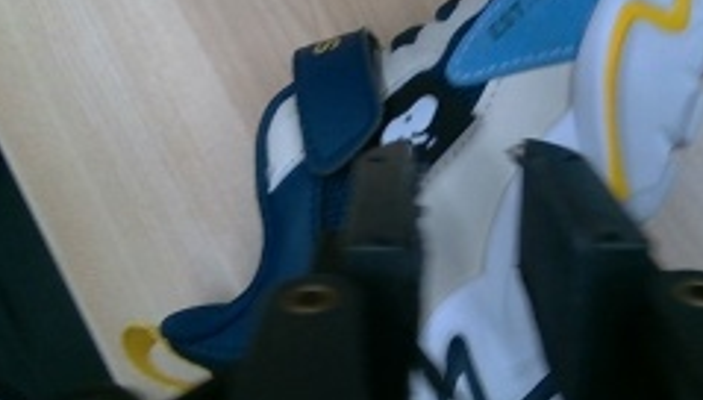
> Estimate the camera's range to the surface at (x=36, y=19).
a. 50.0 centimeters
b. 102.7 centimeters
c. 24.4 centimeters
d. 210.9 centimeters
c
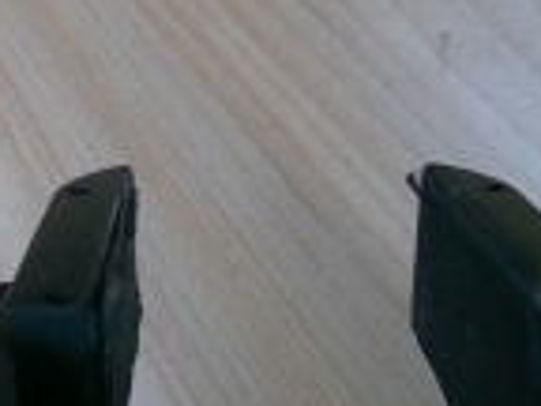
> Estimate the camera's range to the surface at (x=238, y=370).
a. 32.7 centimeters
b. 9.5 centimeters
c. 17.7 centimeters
c
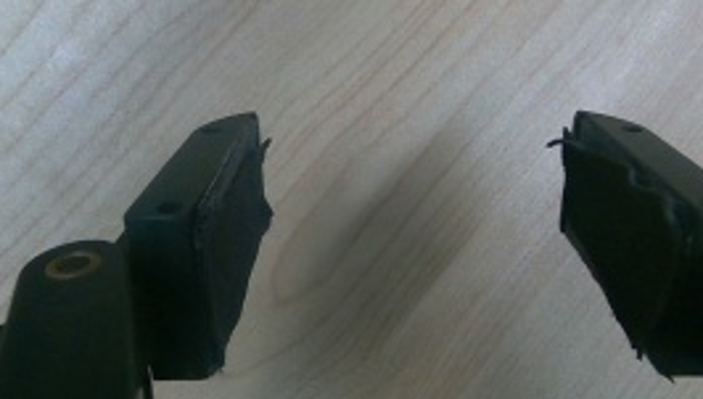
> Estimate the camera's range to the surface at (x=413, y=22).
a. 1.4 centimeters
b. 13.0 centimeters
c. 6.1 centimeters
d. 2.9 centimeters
b
